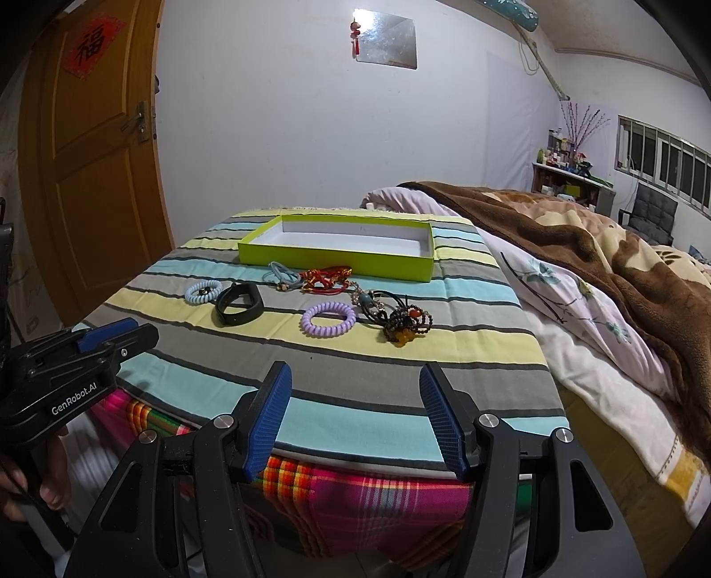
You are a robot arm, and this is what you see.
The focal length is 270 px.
Prompt: Compared with the spot at pixel <479, 159>, is the red knotted ornament seen at <327, 278> closer to the camera? Return a boolean.
Response: true

Prompt: What's the z-distance of the striped cloth seen at <356, 356> from the camera?
Response: Estimated at 9.1 inches.

Prompt: How much distance separates the camera from the plaid cloth seen at <356, 494>?
Response: That's 5.2 inches.

